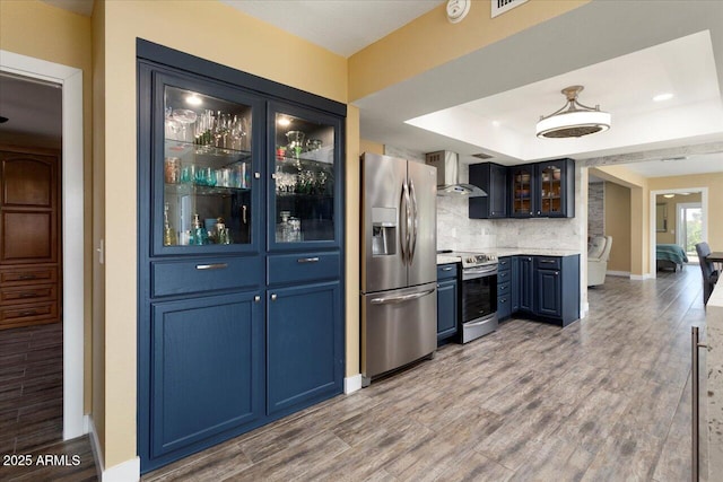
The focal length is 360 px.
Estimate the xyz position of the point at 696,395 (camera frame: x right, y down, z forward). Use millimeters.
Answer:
(1064, 491, 1132)

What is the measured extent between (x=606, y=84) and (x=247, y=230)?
3372 millimetres

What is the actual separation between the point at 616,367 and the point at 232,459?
10.7ft

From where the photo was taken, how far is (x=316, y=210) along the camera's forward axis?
2.65 metres

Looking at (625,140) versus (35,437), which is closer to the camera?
(35,437)

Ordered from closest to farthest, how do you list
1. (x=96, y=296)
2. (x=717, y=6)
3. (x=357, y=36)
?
(x=717, y=6), (x=96, y=296), (x=357, y=36)

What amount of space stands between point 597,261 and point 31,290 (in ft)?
31.5

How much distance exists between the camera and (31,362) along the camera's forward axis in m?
3.37

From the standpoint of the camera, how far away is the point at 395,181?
3018 millimetres

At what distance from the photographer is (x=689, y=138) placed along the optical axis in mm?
3730

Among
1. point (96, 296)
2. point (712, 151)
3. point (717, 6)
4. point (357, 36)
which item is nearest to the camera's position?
point (717, 6)

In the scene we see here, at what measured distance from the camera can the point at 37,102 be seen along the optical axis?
11.5ft

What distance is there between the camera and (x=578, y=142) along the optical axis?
178 inches

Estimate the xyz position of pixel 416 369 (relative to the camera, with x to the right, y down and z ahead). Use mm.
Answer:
(491, 1153, 3191)

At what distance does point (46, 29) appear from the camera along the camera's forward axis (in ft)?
6.47

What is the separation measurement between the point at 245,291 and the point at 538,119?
3866mm

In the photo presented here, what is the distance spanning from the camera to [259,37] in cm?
221

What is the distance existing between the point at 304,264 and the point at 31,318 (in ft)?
15.0

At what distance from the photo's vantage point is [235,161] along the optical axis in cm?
222

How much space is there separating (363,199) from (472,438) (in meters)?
1.78

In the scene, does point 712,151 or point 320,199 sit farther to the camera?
point 712,151

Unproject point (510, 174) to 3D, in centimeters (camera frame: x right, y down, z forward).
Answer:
(227, -102, 546)
